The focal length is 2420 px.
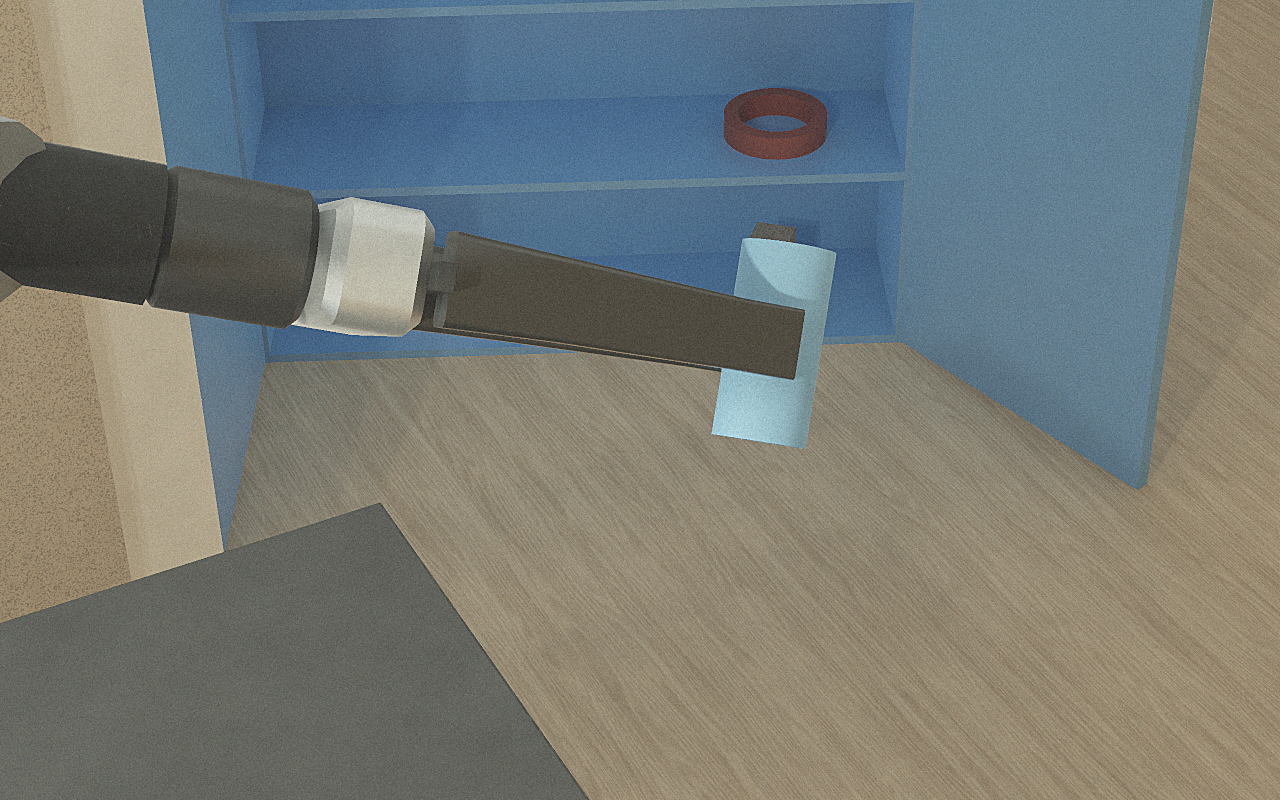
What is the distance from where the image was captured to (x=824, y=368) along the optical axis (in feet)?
8.041

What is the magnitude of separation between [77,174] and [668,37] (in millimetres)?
1802

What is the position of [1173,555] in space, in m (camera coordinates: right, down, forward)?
(0.486, 0.142, 2.203)

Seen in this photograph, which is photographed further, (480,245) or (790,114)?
(790,114)

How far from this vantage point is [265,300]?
715 millimetres

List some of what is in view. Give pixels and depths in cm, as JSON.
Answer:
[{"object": "cylinder", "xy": [768, 396], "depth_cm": 76.8}]

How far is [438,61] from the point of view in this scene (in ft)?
8.097

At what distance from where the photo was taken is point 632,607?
2.155 metres

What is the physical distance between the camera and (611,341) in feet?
2.389

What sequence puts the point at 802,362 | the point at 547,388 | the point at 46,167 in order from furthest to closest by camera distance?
the point at 547,388 > the point at 802,362 > the point at 46,167

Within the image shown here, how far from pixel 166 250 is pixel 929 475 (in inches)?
65.34

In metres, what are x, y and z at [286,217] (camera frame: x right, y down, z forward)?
(-0.104, -0.054, 0.713)

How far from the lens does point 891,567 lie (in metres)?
2.195

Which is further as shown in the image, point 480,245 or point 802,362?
point 802,362

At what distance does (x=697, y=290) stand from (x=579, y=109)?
69.21 inches

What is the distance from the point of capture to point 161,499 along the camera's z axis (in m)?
1.795

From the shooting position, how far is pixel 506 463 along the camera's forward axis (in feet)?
7.642

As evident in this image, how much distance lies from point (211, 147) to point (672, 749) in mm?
684
